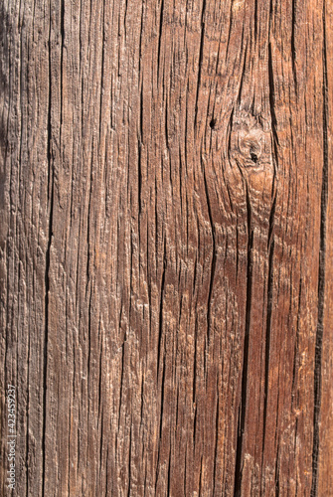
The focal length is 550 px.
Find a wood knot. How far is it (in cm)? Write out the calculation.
Location: (250, 142)
Endpoints: (243, 112), (258, 169)
Span in pixels = √((258 − 243)² + (169 − 112)²) = 59 px
True span ≈ 2.8 cm
Depth = focal length × true span ÷ span in pixels = 550 × 2.8 ÷ 59 = 26.1 cm
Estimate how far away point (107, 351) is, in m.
0.269
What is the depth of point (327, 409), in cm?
27.6
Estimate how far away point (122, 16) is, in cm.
26.7
